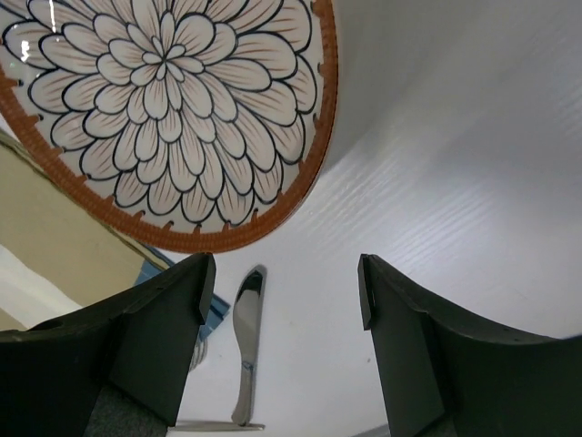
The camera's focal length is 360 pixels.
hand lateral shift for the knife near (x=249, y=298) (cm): left by 3.1
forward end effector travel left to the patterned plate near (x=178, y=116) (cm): 8.8
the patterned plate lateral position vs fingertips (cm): left by 6.2
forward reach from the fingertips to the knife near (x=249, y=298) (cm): 4.3
